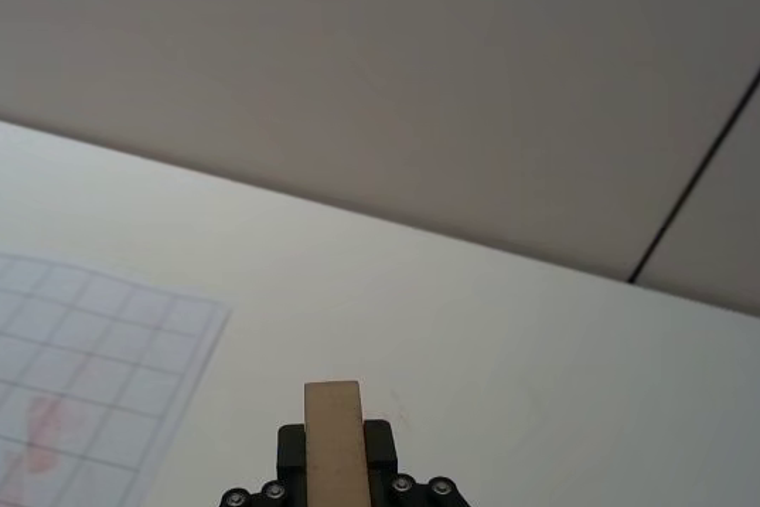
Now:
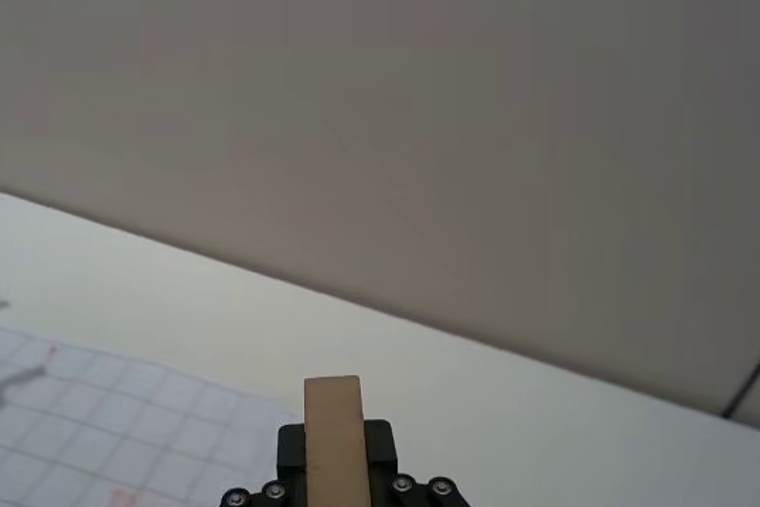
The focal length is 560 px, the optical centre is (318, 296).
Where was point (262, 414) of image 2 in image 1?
[197, 314]
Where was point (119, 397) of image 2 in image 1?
[39, 303]
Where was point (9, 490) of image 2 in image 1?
out of view
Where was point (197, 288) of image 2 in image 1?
[125, 188]
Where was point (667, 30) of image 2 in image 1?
out of view
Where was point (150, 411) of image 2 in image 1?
[73, 316]
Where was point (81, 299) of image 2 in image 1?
out of view
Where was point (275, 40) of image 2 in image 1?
out of view
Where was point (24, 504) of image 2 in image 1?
out of view
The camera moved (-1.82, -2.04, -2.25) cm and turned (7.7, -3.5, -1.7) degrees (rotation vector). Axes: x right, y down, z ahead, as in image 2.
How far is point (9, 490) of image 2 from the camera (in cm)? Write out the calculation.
In image 1: out of view, so can't triangulate
Estimated depth ~ 29.6 cm
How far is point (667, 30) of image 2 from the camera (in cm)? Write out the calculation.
In image 1: out of view, so can't triangulate
Estimated depth ~ 28.9 cm
